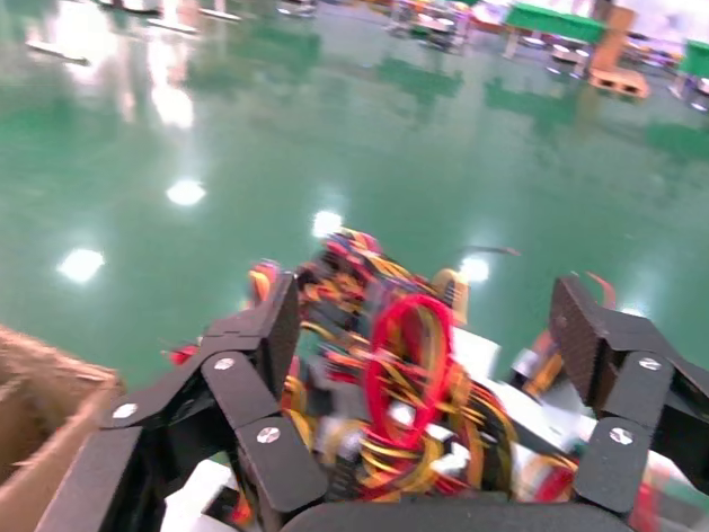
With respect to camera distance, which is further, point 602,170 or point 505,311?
point 602,170

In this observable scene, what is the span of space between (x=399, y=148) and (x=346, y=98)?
0.92 m

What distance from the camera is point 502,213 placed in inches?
106.98

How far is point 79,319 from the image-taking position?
177.2 cm

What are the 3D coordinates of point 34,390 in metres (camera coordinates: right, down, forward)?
(-0.277, 0.109, 0.447)

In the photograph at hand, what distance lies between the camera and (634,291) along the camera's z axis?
2.27 m

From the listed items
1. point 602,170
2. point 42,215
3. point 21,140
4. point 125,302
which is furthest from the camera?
point 602,170

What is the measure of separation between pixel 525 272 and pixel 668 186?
5.627 feet

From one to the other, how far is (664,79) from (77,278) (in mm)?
6338

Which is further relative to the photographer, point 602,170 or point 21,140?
point 602,170

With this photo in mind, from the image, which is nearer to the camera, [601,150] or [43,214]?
[43,214]

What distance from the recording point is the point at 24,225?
216.1 centimetres

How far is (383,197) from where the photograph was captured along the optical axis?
2701 mm

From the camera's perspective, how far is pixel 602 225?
272.2cm

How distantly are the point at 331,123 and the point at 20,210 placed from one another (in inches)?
75.92

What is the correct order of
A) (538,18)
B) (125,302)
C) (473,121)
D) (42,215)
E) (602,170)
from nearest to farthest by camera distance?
(125,302) < (42,215) < (602,170) < (473,121) < (538,18)

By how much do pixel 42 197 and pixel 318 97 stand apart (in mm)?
2141

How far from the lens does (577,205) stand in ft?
9.47

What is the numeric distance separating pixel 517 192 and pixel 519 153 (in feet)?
1.95

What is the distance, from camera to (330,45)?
5221mm

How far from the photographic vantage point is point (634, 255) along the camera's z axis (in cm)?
251.4

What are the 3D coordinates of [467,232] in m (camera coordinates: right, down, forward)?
(0.591, -0.173, 2.527)

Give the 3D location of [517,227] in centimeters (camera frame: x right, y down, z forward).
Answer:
(89.8, -21.3, 263.3)
